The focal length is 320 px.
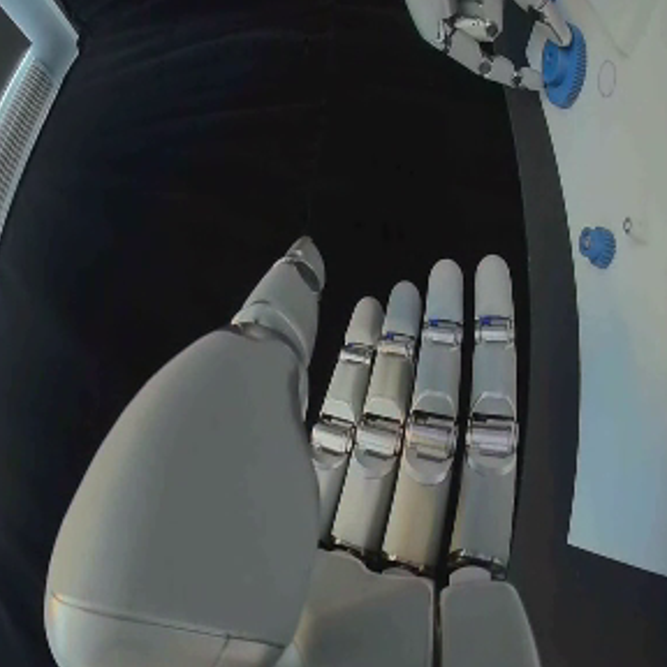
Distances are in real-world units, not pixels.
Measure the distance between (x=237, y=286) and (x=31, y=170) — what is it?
3.648 ft

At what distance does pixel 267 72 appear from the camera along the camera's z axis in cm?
77.5

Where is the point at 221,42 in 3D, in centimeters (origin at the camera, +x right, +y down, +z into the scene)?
(-32.4, -77.6, 83.0)

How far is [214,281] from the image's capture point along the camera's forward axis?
2.110 feet

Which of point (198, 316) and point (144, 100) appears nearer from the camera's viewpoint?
point (198, 316)

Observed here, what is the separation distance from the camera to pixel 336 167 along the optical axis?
2.230ft

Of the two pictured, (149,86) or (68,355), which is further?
(149,86)

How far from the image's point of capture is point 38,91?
0.824 metres

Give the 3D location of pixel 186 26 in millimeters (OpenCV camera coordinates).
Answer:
(-486, -934, 879)

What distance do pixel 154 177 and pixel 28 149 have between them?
846 mm

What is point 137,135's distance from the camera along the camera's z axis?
0.770m

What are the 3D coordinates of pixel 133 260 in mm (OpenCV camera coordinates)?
(-492, -157, 673)

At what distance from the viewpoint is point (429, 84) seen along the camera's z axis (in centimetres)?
71.9

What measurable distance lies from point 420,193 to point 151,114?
0.805 meters

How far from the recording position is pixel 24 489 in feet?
1.820

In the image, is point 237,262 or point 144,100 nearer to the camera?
point 237,262

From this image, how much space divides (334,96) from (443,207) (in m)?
0.361

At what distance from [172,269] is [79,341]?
1.026ft

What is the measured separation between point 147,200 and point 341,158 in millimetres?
507

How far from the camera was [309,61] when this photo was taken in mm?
772

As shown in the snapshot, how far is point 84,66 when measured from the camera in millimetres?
934
